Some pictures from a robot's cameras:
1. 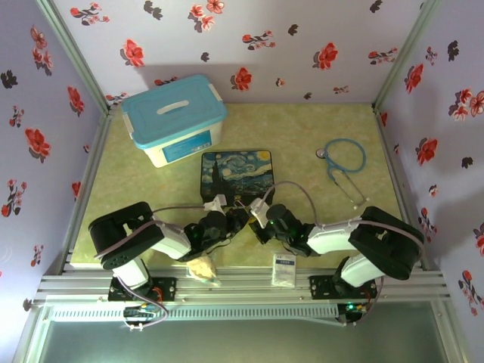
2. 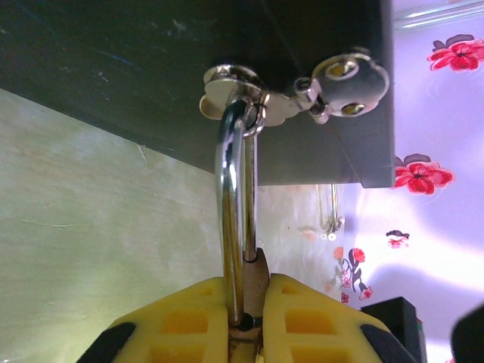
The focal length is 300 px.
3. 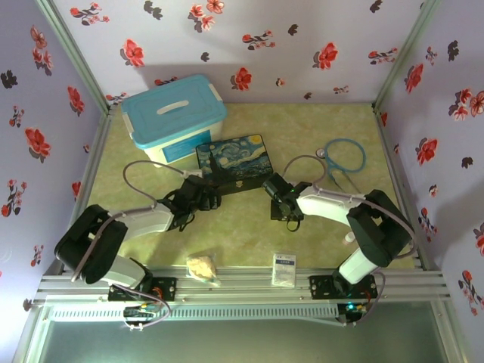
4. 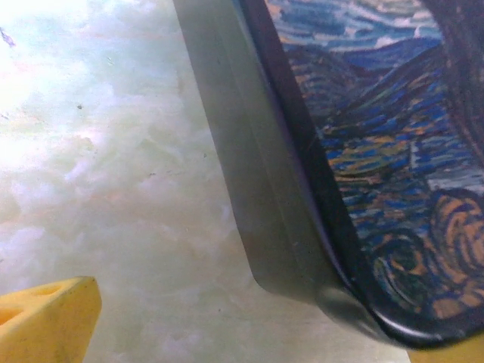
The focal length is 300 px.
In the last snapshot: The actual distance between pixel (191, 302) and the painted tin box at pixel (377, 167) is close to 95mm.
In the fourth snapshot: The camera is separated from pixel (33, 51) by 139mm.
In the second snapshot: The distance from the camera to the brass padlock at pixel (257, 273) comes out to 89mm.
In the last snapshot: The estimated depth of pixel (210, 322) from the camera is 117mm.
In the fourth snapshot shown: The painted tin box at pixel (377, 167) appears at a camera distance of 49mm.
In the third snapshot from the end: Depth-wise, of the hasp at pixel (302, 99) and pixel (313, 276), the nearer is the hasp at pixel (302, 99).
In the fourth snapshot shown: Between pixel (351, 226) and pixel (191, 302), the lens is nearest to pixel (351, 226).
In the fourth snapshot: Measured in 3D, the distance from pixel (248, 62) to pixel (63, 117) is 113mm.
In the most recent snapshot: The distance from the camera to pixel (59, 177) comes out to 125mm.
